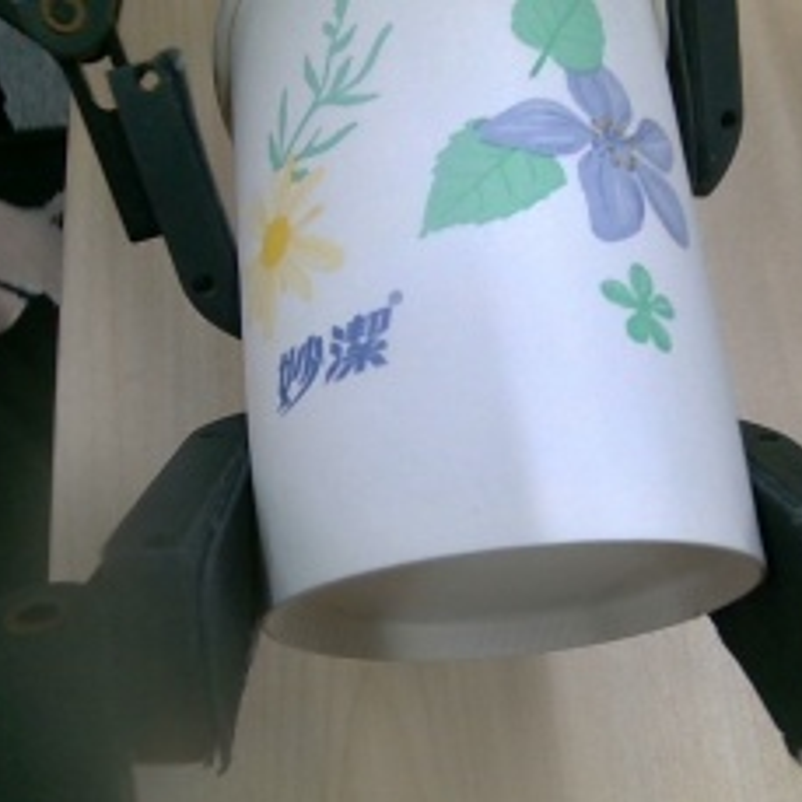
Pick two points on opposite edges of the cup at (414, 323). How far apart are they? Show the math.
True size ≈ 4.5 cm
Edge pixels: (244, 338), (708, 299)
Size in pixels = √((708 - 244)² + (338 - 299)²) = 466 px
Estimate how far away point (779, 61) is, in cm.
19.6
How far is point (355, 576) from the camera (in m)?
0.061
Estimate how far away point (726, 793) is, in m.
0.150
